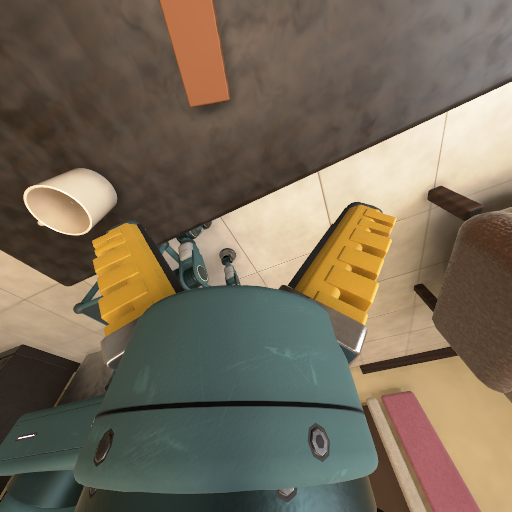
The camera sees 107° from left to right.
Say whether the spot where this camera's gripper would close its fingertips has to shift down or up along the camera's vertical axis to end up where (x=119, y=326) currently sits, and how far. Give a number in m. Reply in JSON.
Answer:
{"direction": "down", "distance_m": 0.037}

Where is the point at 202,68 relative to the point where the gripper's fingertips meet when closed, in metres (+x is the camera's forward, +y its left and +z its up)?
(0.136, 0.064, 0.236)

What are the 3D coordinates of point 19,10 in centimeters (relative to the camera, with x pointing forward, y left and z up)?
(23.6, 29.4, 30.5)

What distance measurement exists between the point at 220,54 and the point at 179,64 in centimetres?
5.6

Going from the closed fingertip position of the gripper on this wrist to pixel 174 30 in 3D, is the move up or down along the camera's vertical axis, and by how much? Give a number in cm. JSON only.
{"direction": "up", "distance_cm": 26.0}

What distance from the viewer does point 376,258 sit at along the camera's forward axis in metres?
0.071

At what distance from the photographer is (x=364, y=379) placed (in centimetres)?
234.5

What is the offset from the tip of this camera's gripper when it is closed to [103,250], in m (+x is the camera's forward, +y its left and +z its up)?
(-0.028, 0.064, -0.012)

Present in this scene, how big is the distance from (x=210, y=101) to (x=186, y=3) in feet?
0.291

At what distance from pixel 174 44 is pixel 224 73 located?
6.5cm

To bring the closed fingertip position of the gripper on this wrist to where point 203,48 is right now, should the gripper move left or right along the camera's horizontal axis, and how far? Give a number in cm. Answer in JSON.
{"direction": "left", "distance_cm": 5.9}

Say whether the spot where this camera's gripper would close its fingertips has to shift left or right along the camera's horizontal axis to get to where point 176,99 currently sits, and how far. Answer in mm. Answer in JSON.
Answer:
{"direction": "left", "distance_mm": 118}

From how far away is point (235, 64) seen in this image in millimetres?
278

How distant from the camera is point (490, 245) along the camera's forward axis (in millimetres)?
660

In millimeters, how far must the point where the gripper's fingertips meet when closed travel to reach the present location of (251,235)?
931

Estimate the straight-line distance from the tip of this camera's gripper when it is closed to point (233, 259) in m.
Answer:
1.011

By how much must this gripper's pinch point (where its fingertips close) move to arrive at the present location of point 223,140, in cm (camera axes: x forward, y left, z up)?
(22.2, 5.1, 19.1)

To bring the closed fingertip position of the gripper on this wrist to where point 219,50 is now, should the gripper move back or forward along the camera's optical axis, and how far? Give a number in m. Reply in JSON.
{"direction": "forward", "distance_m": 0.127}

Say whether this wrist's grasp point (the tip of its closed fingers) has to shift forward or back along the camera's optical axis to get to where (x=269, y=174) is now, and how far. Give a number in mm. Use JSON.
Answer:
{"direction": "forward", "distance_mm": 264}

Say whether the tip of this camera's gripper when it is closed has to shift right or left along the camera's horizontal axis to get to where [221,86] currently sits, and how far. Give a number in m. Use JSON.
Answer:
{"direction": "left", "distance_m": 0.041}
